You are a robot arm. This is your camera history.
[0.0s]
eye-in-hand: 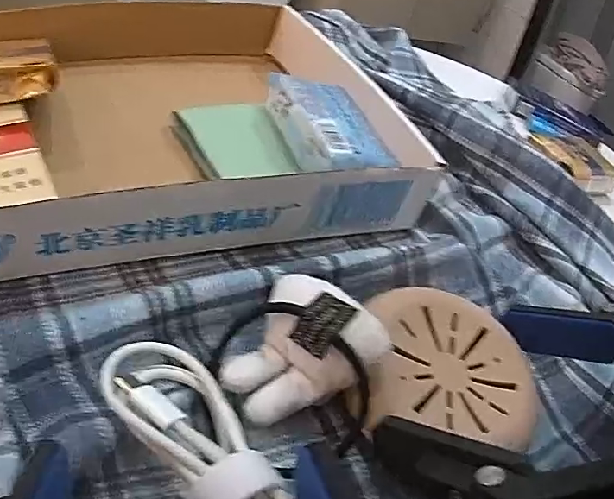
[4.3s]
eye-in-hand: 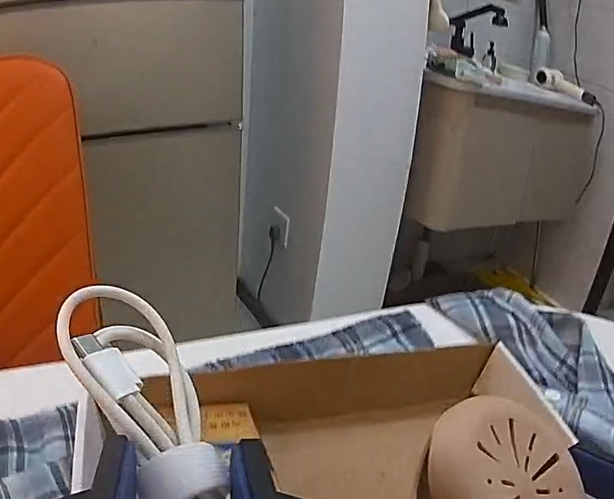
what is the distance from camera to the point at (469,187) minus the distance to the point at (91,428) 120.1 centimetres
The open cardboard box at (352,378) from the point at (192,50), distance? 73.3 centimetres
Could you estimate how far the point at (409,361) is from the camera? 28.7 centimetres
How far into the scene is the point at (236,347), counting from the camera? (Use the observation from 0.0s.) 17.9 centimetres
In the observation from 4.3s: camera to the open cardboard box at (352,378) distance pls 27.8 centimetres
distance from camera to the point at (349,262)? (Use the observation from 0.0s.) 20.8 centimetres
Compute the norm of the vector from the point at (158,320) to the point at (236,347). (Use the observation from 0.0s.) 2.8 centimetres
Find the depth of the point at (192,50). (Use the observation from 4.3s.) 84.9 centimetres
